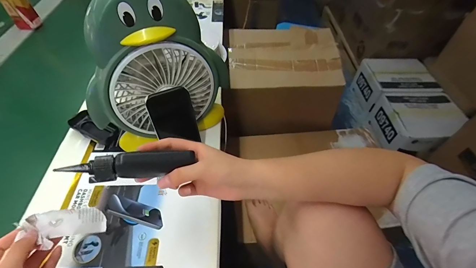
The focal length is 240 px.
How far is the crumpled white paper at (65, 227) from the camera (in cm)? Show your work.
Edge pixels: (15, 238), (106, 219)
Actual size ≈ 12.2 cm
Size in pixels = √((106 - 15)² + (238 - 219)²) = 93 px
Depth = focal length · actual size / size in pixels = 240 · 12.2 / 93 = 31.5 cm
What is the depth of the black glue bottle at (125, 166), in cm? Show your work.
Edge pixels: (52, 170), (197, 160)
Actual size ≈ 16.7 cm
Size in pixels = √((197 - 52)² + (170 - 160)²) = 145 px
Depth = focal length · actual size / size in pixels = 240 · 16.7 / 145 = 27.6 cm
